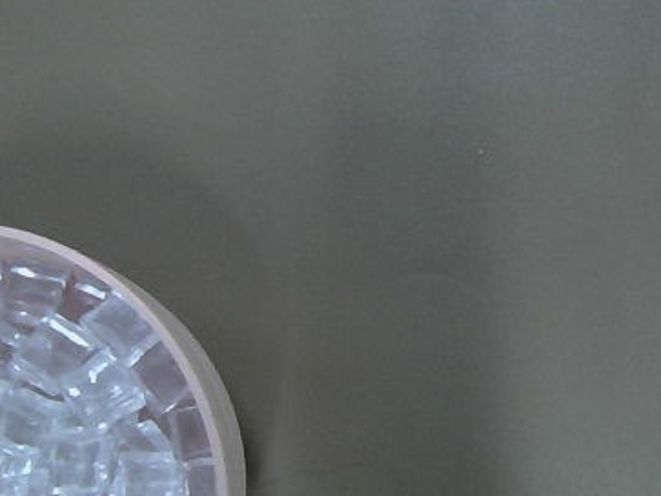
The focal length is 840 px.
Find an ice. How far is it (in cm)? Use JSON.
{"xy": [113, 320], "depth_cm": 31.4}
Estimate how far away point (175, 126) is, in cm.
38.9
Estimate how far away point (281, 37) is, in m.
0.38
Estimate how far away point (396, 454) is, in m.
0.38
